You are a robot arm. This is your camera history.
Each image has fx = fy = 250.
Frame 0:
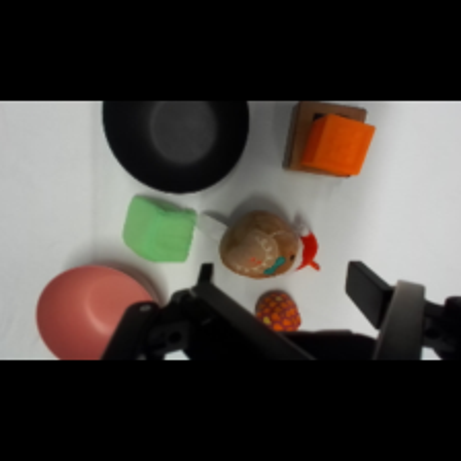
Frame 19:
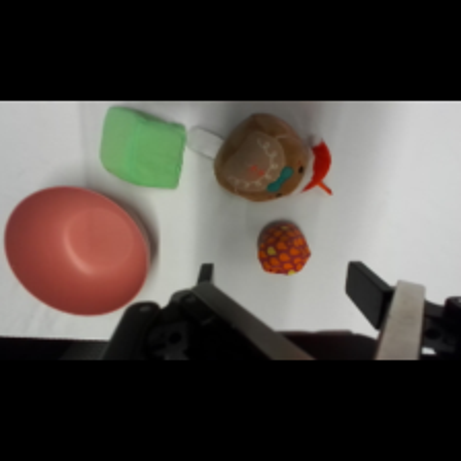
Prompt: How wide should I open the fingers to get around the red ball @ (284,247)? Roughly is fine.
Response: 6cm

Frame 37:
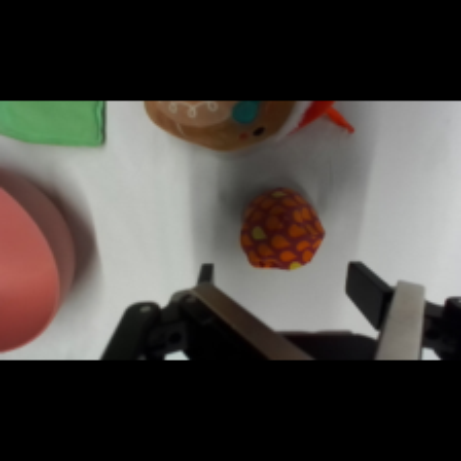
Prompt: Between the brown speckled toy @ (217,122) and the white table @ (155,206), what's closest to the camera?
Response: The brown speckled toy

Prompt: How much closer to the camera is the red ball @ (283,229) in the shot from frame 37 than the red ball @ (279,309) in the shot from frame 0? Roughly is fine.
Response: 19cm

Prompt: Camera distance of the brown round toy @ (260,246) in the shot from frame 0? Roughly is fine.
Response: 31cm

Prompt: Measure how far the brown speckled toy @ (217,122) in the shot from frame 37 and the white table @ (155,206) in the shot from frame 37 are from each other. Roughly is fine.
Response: 11cm

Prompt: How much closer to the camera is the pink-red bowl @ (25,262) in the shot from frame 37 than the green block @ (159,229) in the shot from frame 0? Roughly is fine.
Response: 9cm

